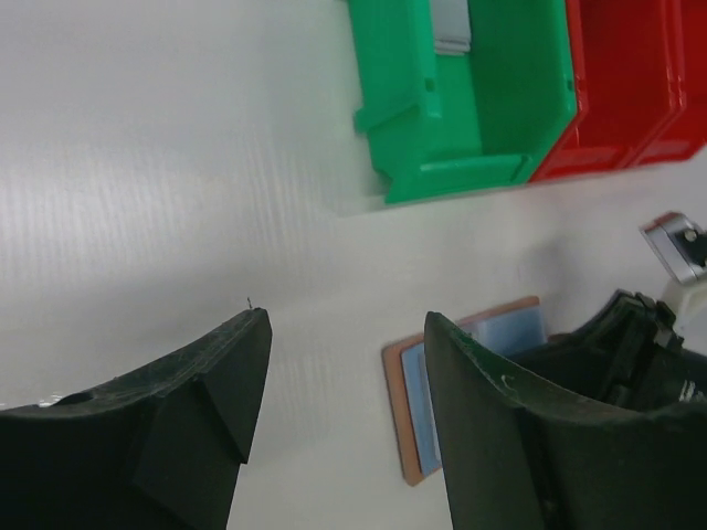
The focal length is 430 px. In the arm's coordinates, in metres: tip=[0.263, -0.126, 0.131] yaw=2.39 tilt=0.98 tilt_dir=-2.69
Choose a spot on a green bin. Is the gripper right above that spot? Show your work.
Green bin: at (467, 122)
Where the gripper would land: (256, 295)
Error right in the image ~ 0.159 m
Error up in the image ~ 0.128 m
Image right, in the arm's axes = (cos(yaw), sin(yaw)) = (cos(2.39), sin(2.39)) = (-0.731, 0.683)
Image up, in the arm's axes = (-sin(yaw), cos(yaw)) = (-0.683, -0.731)
Move = error right * image right + error up * image up = 0.159 * (-0.731, 0.683) + 0.128 * (-0.683, -0.731) = (-0.204, 0.015) m
Target = tip + move = (0.263, -0.126) + (-0.204, 0.015) = (0.059, -0.111) m
Length of the move = sqrt((-0.204)**2 + 0.015**2) = 0.205 m
Lined up (within 0.02 m)? 0.205 >= 0.02, so no
